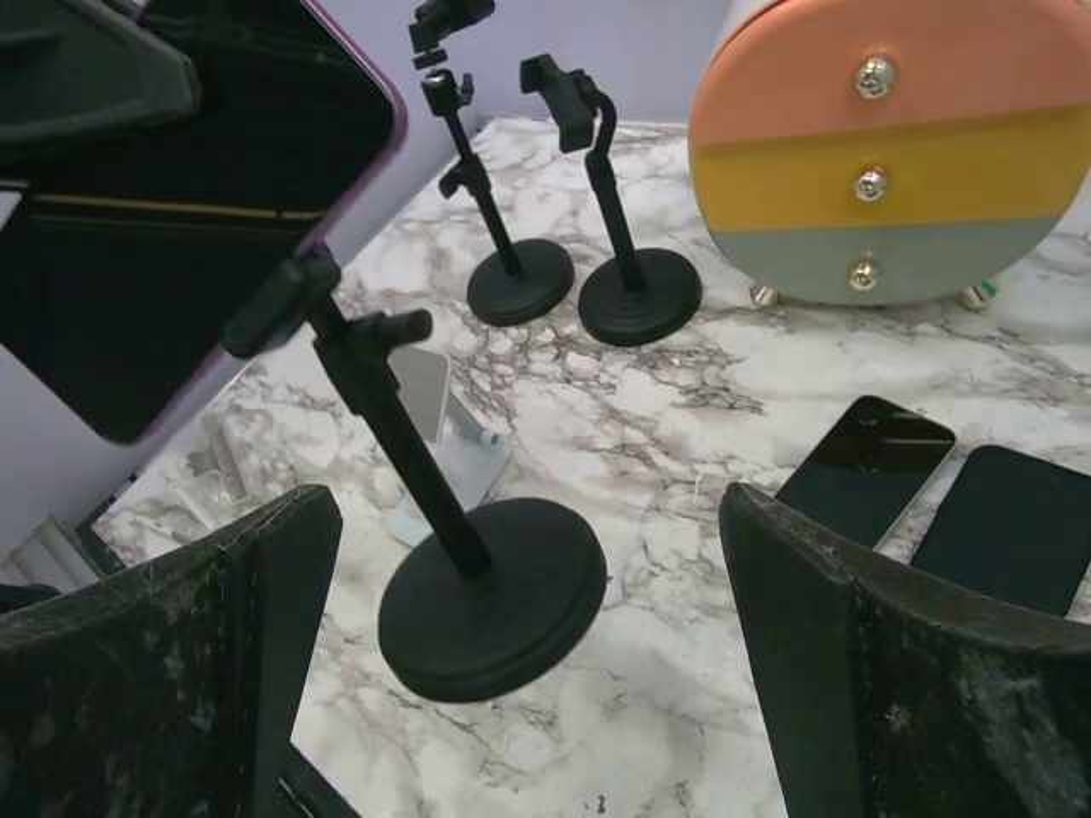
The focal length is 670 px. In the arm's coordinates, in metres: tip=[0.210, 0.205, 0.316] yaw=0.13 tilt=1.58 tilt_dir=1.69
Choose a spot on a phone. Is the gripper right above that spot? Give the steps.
Phone: at (861, 478)
Spot straight below the gripper: (713, 789)
Error right in the picture ≈ 0.127 m
Error up in the picture ≈ 0.169 m
Picture right, in the arm's axes = (cos(yaw), sin(yaw)) = (cos(0.13), sin(0.13)) = (0.992, 0.130)
Picture up, in the arm's axes = (-sin(yaw), cos(yaw)) = (-0.130, 0.992)
Move = error right * picture right + error up * picture up = 0.127 * (0.992, 0.130) + 0.169 * (-0.130, 0.992) = (0.104, 0.184) m
Target = tip + move = (0.210, 0.205) + (0.104, 0.184) = (0.314, 0.389) m
Distance to move = sqrt(0.104^2 + 0.184^2) = 0.211 m
Lined up (within 0.02 m)? 0.211 >= 0.02, so no
